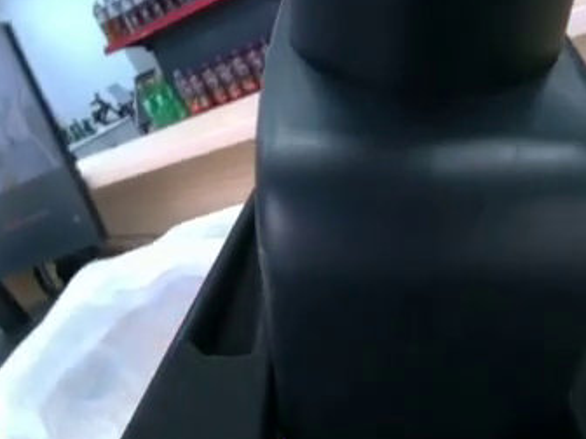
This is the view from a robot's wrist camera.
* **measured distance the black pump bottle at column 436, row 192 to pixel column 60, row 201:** 74.3 cm
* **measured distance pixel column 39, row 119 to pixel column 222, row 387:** 71.4 cm
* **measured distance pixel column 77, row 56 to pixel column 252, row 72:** 300.1 cm
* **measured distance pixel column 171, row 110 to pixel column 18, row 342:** 193.5 cm
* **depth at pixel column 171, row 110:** 263.2 cm
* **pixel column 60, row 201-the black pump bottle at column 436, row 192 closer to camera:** The black pump bottle at column 436, row 192
